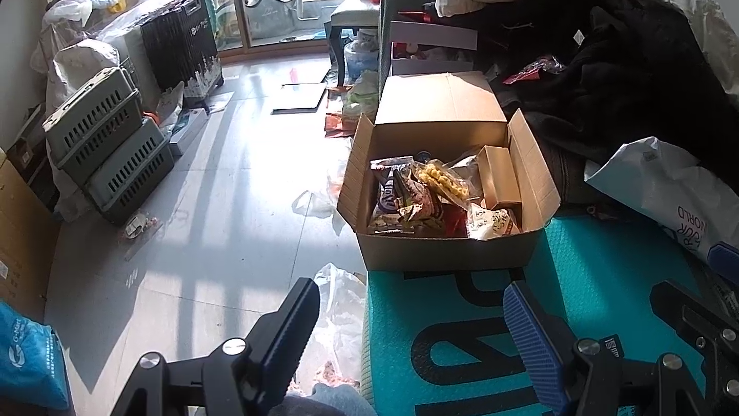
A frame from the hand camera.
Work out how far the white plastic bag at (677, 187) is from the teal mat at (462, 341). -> Straight line: 17.5 inches.
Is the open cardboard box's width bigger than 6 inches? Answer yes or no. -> Yes.
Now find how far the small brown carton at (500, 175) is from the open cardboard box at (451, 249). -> ~6.3 inches
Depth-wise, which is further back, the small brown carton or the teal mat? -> The farther one is the small brown carton.
